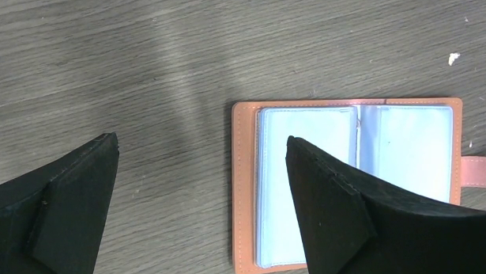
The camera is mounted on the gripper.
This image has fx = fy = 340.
**Tell me the sideways offset of the wallet at 394,136 relative to the end effector. A rough figure will do.**
12 cm to the right, approximately.

**How far is the wallet at 394,136 in front of your fingers, counting only the gripper's forward direction? A rough figure will do.**
4 cm from the fingertips.

